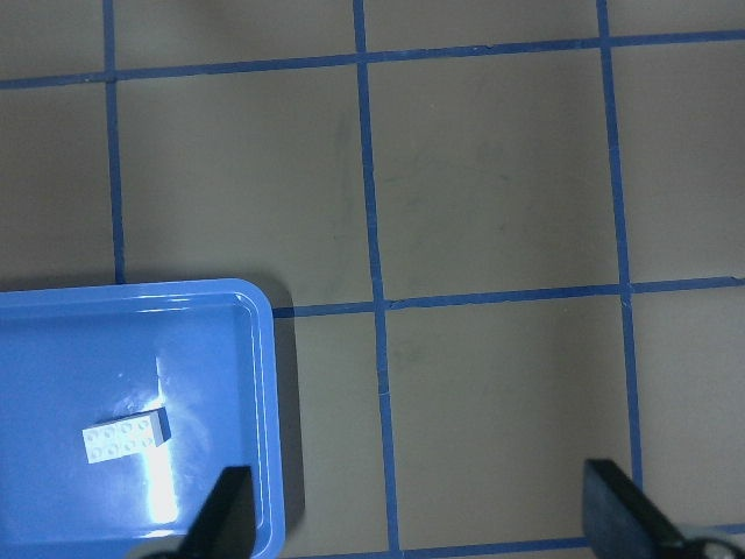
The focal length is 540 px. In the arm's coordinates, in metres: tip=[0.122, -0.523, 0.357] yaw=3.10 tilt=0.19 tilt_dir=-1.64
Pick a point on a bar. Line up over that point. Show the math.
Bar: pixel (125, 436)
Spot straight below the gripper: (387, 370)
Gap right in the image ~ -0.243 m
Gap up in the image ~ -0.053 m
Image right, in the arm's axes = (cos(yaw), sin(yaw)) = (cos(3.10), sin(3.10)) = (-0.999, 0.042)
Image up, in the arm's axes = (-sin(yaw), cos(yaw)) = (-0.042, -0.999)
Move = gap right * image right + gap up * image up = -0.243 * (-0.999, 0.042) + (-0.053) * (-0.042, -0.999) = (0.245, 0.043) m
New position = tip + move = (0.122, -0.523) + (0.245, 0.043) = (0.367, -0.480) m
Length of the move = sqrt(0.245**2 + 0.043**2) = 0.249 m
Lined up before the move (within 0.02 m)? 0.249 >= 0.02, so no
